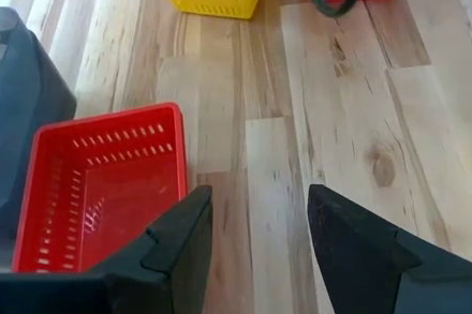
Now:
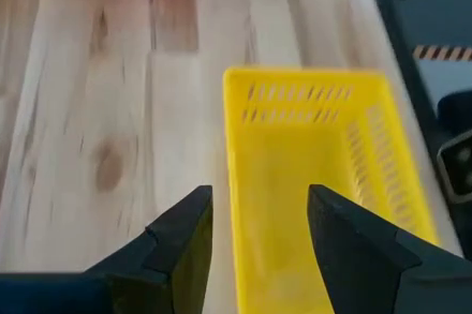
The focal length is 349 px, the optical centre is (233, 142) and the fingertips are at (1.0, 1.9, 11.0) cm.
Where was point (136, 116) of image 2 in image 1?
[392, 123]
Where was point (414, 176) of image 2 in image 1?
out of view
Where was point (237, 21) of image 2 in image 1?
[459, 30]
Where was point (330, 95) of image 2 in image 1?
out of view
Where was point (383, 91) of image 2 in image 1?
out of view
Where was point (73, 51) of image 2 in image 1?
[322, 76]
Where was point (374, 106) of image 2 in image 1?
out of view
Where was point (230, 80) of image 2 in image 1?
out of view
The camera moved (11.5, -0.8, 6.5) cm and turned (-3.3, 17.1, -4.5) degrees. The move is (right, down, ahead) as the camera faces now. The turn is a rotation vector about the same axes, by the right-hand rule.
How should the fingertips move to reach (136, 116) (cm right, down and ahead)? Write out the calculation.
Match in image 1: (392, 123)
Lens distortion: small
Corrected for the turn = (392, 123) rotated by (3.3, -17.1, 4.5) degrees = (280, 113)
Disparity in x = 280 − 136 = 144 px
Pixels from centre = 280 − 233 = 47 px
Depth = (focal length × move right − pixels from centre × move ahead) ÷ disparity = (349 × 11.5 − 47 × 6.5) ÷ 144 = (4013.5 − 305.5) ÷ 144 = 3708 ÷ 144 = 25.8 cm
Right of the camera = (x − centre x) × depth ÷ focal length = (136 − 233) × 25.8 ÷ 349 = -7.2 cm
Down from the camera = (y − centre y) × depth ÷ focal length = (116 − 142) × 25.8 ÷ 349 = -1.9 cm
Offset = (right, down, depth) − fingertips = (-7.2, -1.9, 25.8) − (1.0, 1.9, 11.0) = (-8.2, -3.8, 14.8) cm
Would the fingertips close on that exact spot? no
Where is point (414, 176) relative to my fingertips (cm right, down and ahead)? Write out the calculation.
Match in image 1: out of view, so can't triangulate
Depth by eye ≈ 20.3 cm
Right of the camera = (x − centre x) × depth ÷ focal length = (414 − 233) × 20.3 ÷ 349 = 10.5 cm
Down from the camera = (y − centre y) × depth ÷ focal length = (176 − 142) × 20.3 ÷ 349 = 2.0 cm
Offset = (right, down, depth) − fingertips = (10.5, 2.0, 20.3) − (1.0, 1.9, 11.0) = (9.5, 0.1, 9.3) cm
Would the fingertips close on that exact spot? no
